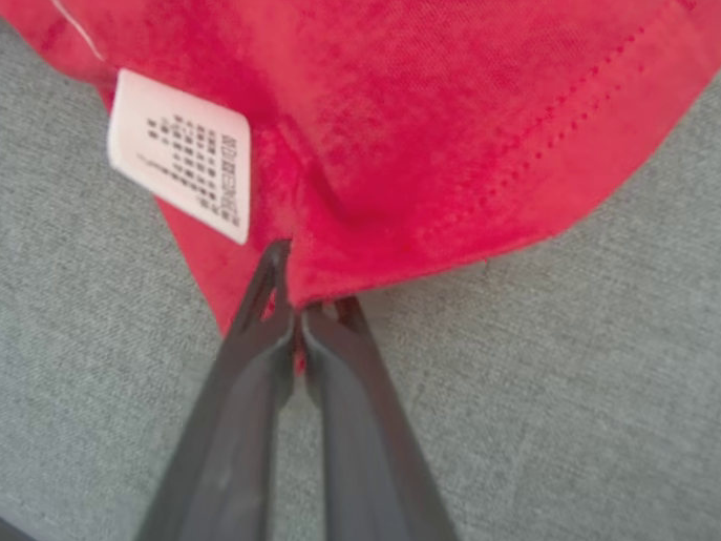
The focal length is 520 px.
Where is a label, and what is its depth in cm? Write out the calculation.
Position in the image: (181, 153)
Edges: (108, 127), (250, 182)
Size in pixels = sqrt((250 - 108)**2 + (182 - 127)**2) = 152 px
Actual size ~ 2.6 cm
Depth = focal length * actual size / size in pixels = 520 * 2.6 / 152 = 8.9 cm
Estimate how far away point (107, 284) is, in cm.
12.0
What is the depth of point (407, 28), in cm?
8.6
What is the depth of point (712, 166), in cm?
10.2
